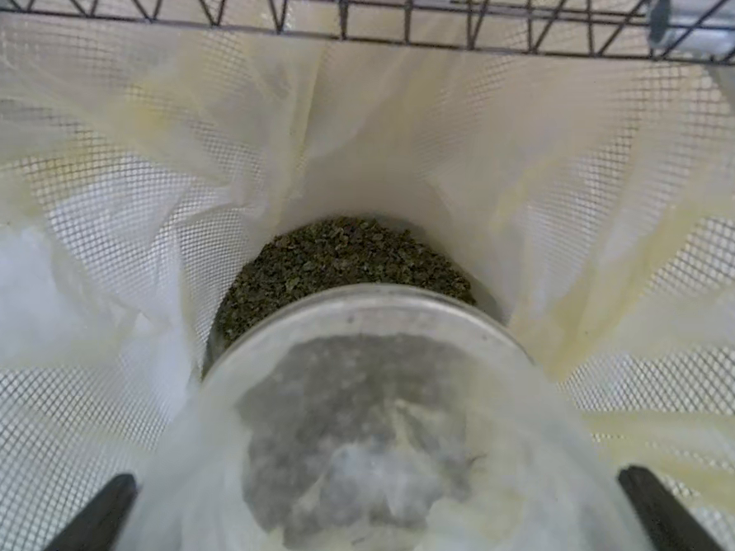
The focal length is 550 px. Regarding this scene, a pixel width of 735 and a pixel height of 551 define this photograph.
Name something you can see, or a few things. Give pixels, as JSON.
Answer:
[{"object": "clear glass jar", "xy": [369, 369]}]

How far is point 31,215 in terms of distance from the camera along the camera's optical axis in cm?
20.5

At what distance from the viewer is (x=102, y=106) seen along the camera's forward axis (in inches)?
7.73

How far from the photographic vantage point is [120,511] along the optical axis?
92 millimetres

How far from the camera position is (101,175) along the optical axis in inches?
8.63

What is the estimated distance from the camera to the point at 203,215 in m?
0.287

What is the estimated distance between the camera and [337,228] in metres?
0.380

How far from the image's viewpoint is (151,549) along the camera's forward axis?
0.257ft

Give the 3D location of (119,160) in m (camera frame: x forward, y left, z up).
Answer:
(0.220, 0.100, 0.044)

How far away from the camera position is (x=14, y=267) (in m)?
0.208

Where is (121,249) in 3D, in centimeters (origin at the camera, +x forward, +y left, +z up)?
(25.3, 11.2, 1.3)
